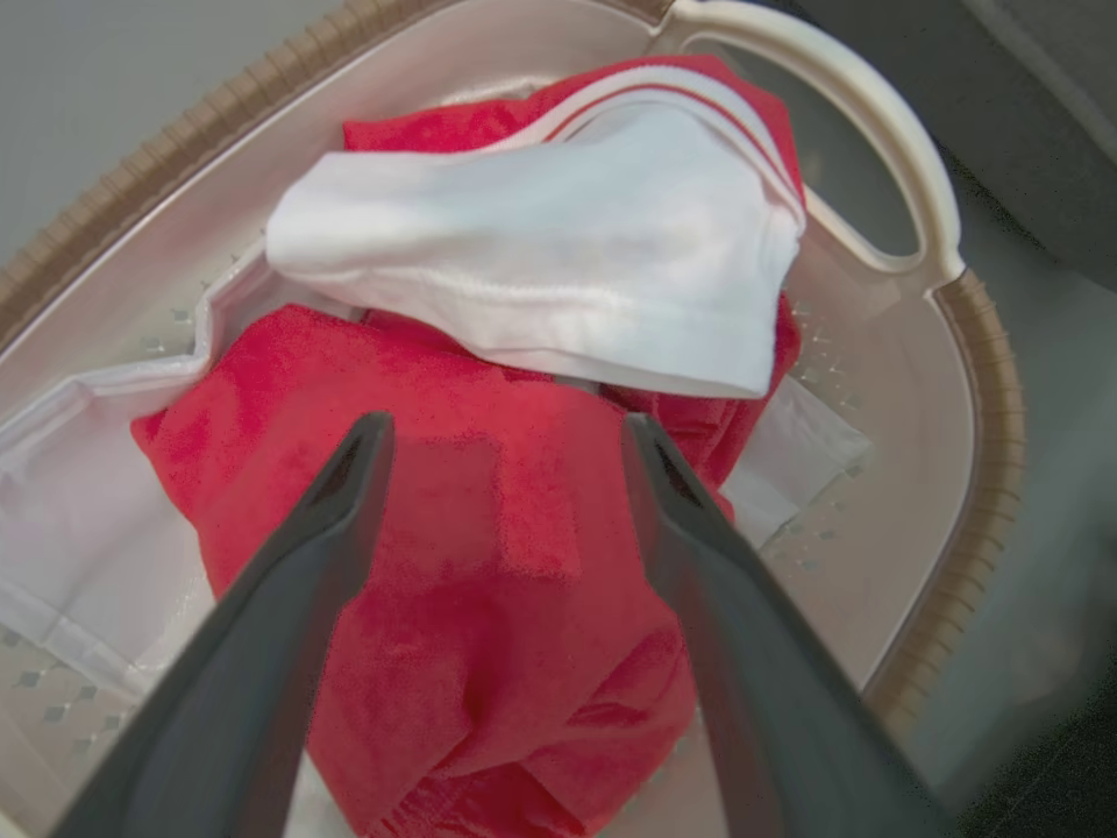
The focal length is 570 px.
Could you tell me how long the white-panelled garment seen at column 562, row 255 is in the real world?
Options: 1.1 inches | 4.9 inches | 0.5 inches | 2.3 inches
4.9 inches
Tell me the distance from the camera to the plain red garment seen at column 502, row 582.
Options: 7.8 inches | 3.7 inches | 5.4 inches
5.4 inches
how far away is the white-panelled garment seen at column 562, row 255 from the thin white liner sheet seen at column 38, row 525
Options: 10.9 inches | 18.5 inches | 31.5 inches | 6.4 inches
6.4 inches
